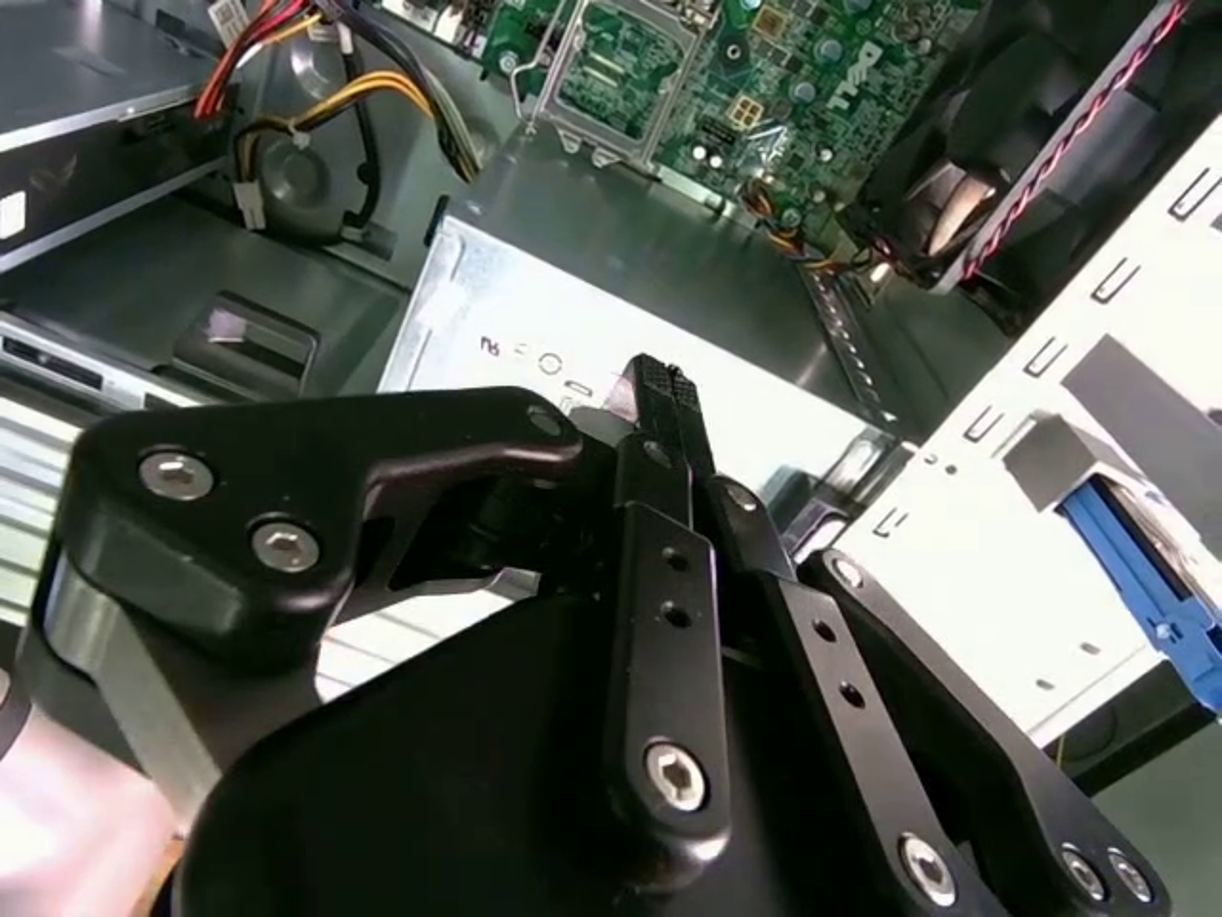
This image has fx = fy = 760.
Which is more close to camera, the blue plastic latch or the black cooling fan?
The black cooling fan
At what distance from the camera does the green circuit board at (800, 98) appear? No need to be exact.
11 inches
